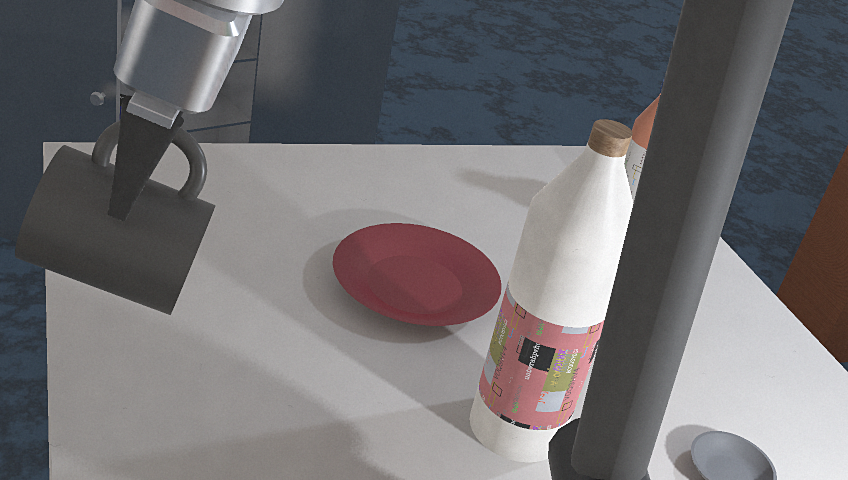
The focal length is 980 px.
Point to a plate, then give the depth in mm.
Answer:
(417, 274), 1066 mm

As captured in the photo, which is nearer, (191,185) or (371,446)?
(191,185)

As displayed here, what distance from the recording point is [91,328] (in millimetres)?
906

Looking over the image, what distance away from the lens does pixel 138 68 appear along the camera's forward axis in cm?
45.5

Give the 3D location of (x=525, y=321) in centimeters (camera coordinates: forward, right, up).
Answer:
(79.2, 8.2, -6.6)

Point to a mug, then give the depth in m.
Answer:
(108, 243), 0.530 m

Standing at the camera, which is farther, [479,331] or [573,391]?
[479,331]

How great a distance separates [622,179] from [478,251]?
1.211 feet

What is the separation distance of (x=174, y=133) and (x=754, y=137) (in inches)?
129.57

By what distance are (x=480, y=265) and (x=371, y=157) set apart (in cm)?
26.8

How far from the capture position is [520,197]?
1256mm

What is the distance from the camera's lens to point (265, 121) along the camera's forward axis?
98.78 inches

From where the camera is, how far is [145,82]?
45.9 centimetres

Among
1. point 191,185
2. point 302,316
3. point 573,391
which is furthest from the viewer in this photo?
point 302,316

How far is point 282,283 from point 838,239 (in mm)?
1705

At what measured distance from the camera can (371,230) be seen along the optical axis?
1093 mm

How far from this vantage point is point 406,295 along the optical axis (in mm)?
1031

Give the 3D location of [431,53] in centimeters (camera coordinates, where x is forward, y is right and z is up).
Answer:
(357.7, 2.7, 68.2)

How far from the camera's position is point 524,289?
784 millimetres
